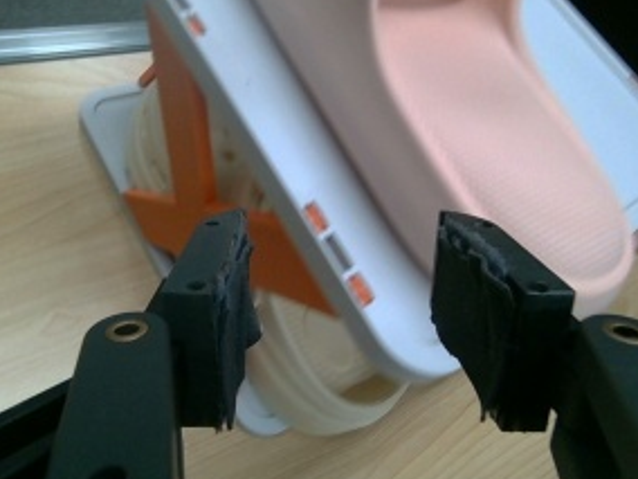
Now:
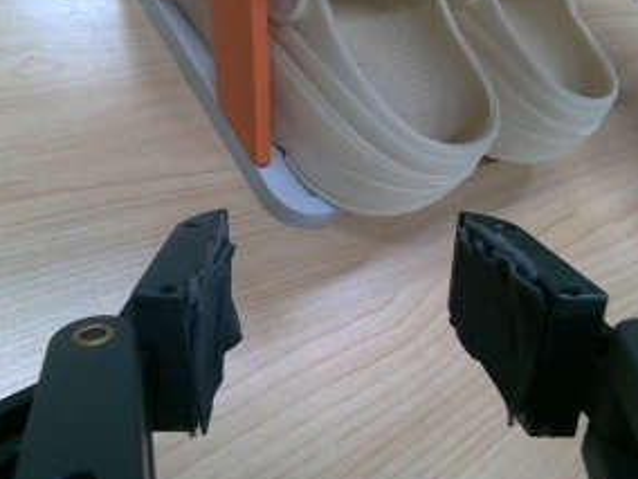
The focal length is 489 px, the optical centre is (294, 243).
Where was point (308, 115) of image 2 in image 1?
[265, 373]
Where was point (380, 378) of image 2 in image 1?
out of view
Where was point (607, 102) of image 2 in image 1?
hidden
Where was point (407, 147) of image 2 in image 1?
[335, 409]
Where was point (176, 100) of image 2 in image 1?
hidden
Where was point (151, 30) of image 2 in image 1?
[148, 267]
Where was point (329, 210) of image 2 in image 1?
[284, 427]
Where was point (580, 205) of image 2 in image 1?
hidden
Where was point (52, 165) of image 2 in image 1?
hidden
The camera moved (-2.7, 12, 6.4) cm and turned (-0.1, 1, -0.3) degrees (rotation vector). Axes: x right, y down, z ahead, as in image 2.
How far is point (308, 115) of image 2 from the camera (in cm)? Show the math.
In image 1: (265, 373)
Lens distortion: small
Without the rotation = (265, 373) rotated by (0.1, -1, 0.3) degrees = (256, 372)
Shift in y = 372 - 115 = 257 px
Pixels from centre = 372 - 243 = 129 px
Depth = (focal length * move down - pixels from centre * move ahead) / shift = (489 * 12 - 129 * 6.4) / 257 = (5868 - 825.6) / 257 = 5042.4 / 257 = 19.6 cm
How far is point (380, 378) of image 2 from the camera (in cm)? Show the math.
In image 1: out of view, so can't triangulate
Depth by eye ≈ 20.3 cm
